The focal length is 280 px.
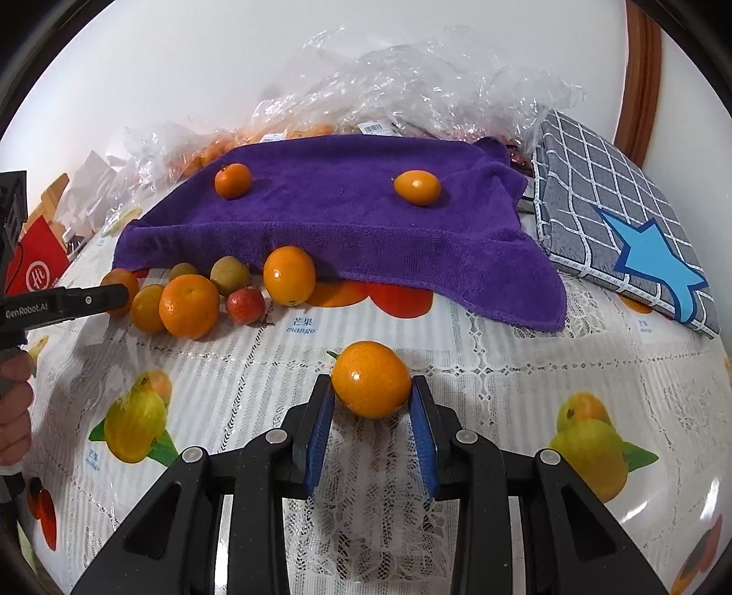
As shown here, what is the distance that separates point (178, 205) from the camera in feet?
0.783

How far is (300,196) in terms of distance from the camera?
0.828 feet

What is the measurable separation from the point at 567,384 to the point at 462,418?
0.213 ft

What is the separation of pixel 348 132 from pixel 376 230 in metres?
0.263

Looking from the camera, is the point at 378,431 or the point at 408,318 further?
the point at 408,318

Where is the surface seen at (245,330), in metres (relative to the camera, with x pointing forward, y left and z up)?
(0.156, 0.074, -0.012)

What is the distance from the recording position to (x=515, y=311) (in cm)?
14.1

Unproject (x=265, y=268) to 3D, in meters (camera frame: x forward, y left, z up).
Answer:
(0.155, 0.061, 0.024)

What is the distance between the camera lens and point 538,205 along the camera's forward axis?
8.30 inches

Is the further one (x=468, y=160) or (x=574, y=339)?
(x=468, y=160)

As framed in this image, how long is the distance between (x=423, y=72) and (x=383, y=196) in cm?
24.0

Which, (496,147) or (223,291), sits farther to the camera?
(496,147)

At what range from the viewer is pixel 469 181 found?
0.703ft

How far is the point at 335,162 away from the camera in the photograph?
0.305 metres

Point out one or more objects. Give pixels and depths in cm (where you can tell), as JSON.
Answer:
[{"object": "oval kumquat-like fruit", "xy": [417, 186], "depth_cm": 21.3}, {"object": "fruit-printed tablecloth", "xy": [458, 339], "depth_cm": 14.6}, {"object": "small oval orange fruit", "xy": [371, 386], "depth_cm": 10.0}, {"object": "grey checked cushion", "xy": [613, 206]}, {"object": "purple towel", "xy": [339, 215], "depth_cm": 22.4}, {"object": "round mandarin", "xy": [234, 180], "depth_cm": 24.9}]

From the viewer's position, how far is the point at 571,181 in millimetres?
222

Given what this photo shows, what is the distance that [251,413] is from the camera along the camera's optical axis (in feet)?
0.398

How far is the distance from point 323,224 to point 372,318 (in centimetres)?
6.2
